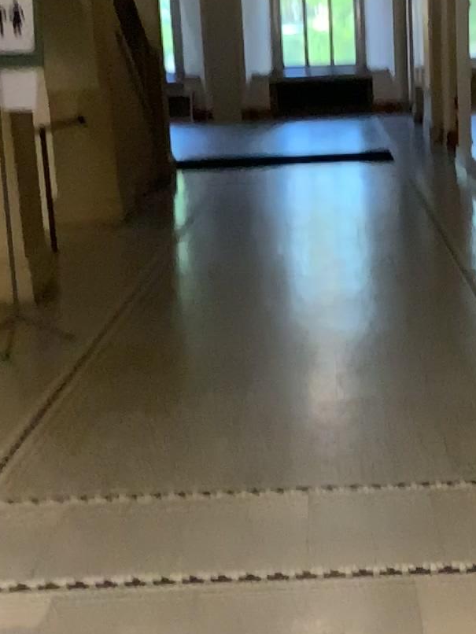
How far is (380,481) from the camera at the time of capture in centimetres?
424

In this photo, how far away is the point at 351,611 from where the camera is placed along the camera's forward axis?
3.31m

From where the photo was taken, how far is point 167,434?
15.8ft

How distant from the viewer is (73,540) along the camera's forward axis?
392 cm

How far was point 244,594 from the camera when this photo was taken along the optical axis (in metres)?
3.46
